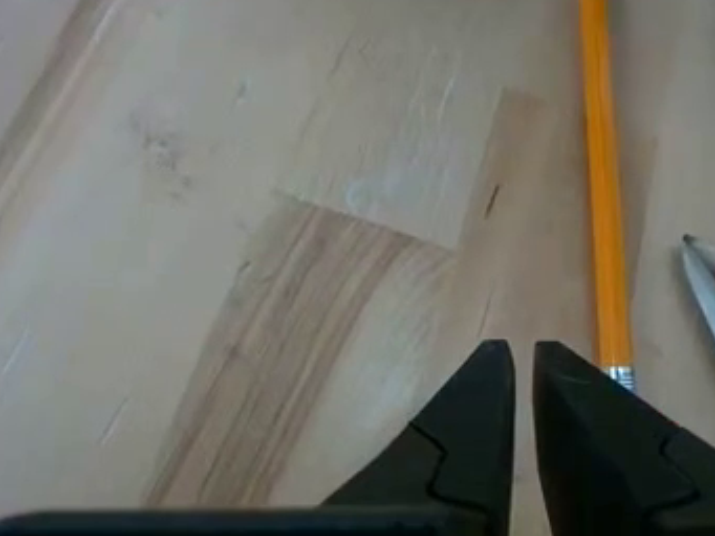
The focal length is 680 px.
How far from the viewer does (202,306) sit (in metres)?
0.159

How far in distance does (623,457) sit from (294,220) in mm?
116

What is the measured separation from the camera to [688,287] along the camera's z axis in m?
0.163

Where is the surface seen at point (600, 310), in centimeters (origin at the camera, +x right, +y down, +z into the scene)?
(5.9, 1.0, 15.8)

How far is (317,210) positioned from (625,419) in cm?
11.0

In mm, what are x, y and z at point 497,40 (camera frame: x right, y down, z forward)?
(42, -68, 196)

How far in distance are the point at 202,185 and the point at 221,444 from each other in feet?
0.201

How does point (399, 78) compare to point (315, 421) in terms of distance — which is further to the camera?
point (399, 78)

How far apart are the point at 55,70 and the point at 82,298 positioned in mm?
60

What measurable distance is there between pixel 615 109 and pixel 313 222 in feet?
0.294

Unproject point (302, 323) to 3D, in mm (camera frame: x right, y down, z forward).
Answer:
(-12, 13, 160)

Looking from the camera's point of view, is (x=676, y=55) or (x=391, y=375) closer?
(x=391, y=375)

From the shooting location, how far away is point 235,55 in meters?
0.184

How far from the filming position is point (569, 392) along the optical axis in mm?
82

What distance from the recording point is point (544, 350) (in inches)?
3.85

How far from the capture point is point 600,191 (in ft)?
0.553

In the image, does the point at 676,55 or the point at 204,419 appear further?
the point at 676,55

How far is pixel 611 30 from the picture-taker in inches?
7.52

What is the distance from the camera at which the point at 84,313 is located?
0.510 ft

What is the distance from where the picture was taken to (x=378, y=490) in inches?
2.42

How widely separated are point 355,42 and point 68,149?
0.078 m
